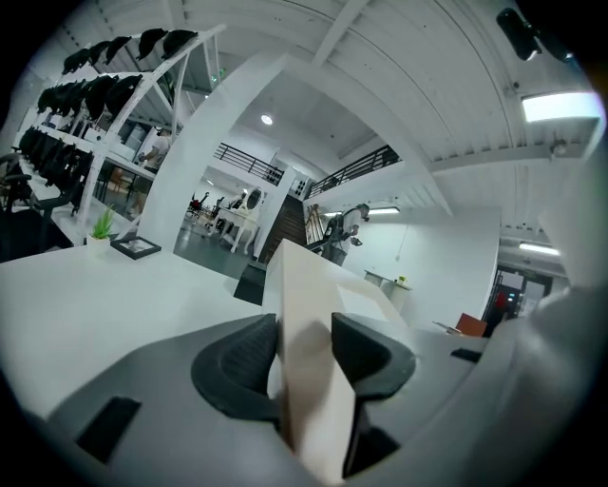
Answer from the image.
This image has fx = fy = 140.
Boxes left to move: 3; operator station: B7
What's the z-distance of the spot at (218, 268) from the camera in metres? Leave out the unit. 1.86
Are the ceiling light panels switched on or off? The ceiling light panels are switched on.
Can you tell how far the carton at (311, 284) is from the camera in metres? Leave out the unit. 0.13
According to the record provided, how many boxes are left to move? There are 3 boxes left to move.
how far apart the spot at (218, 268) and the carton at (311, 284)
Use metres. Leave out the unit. 2.13
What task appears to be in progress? Gripping and handling a box-shaped object.
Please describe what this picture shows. A fisheye view shows a gripper with two black fingers holding a pale box-shaped object near a white table, in a bright, high-ceilinged workspace with shelving and people in the background.
